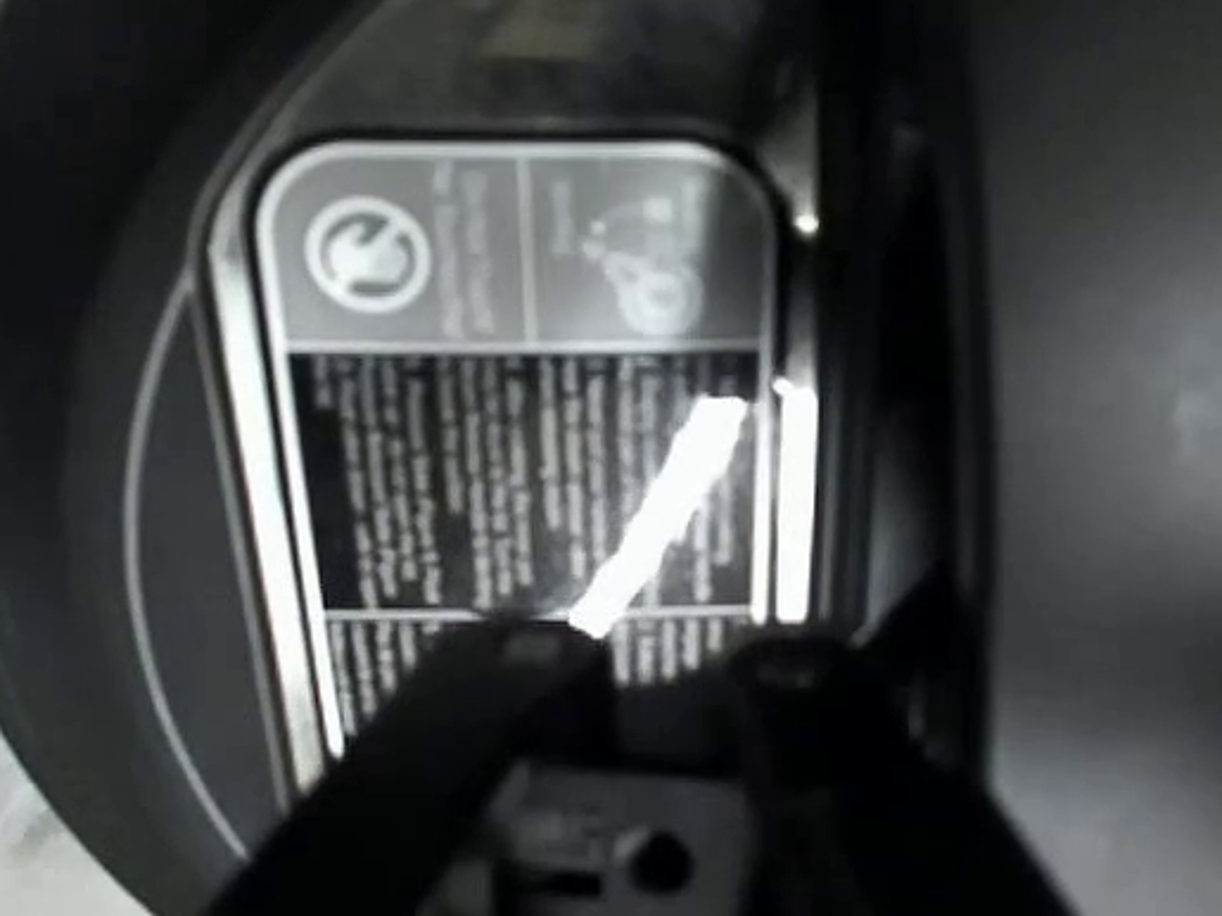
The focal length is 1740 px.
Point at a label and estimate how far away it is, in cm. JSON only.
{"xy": [520, 288], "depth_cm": 15.8}
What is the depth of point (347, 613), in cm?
17.3
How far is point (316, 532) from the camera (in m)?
0.17
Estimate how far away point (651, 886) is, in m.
0.12
